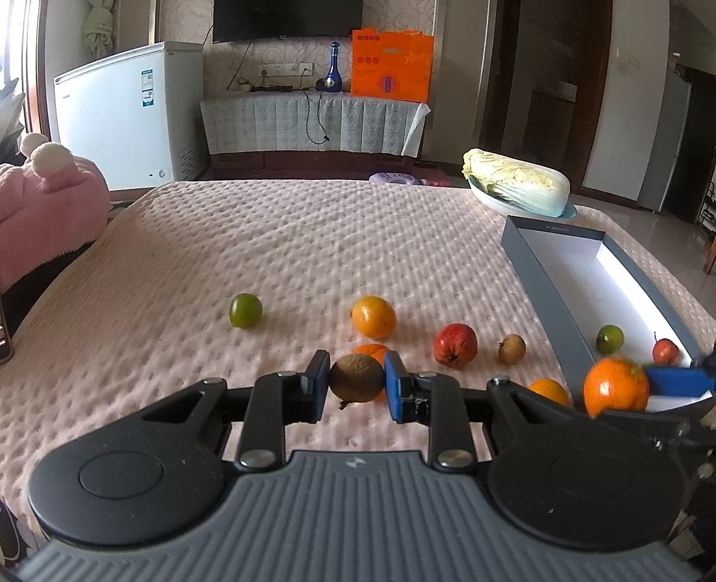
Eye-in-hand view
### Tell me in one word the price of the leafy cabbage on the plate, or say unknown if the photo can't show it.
Unknown

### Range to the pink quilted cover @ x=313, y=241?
39.4 cm

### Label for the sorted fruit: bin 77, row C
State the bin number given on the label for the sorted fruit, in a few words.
Bin 77

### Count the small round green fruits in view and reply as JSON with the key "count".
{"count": 2}

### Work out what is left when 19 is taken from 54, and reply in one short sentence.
Taking 19 from 54 leaves 35.

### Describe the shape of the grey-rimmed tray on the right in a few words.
Rectangular, with raised sides

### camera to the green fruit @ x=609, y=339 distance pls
24.2 cm

